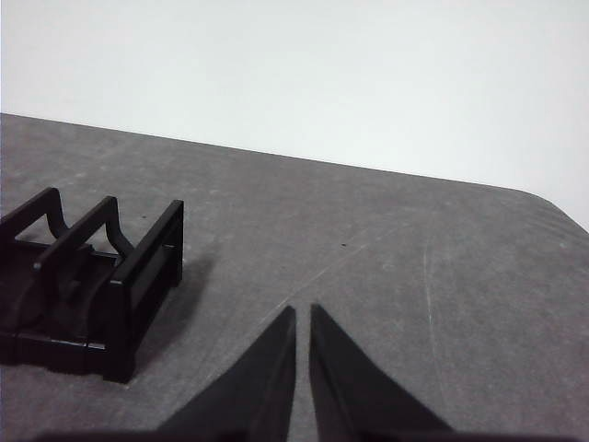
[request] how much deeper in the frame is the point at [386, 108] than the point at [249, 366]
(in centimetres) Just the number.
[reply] 59.5
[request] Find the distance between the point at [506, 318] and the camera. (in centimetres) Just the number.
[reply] 39.2
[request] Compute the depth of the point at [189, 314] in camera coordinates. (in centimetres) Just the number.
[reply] 33.2
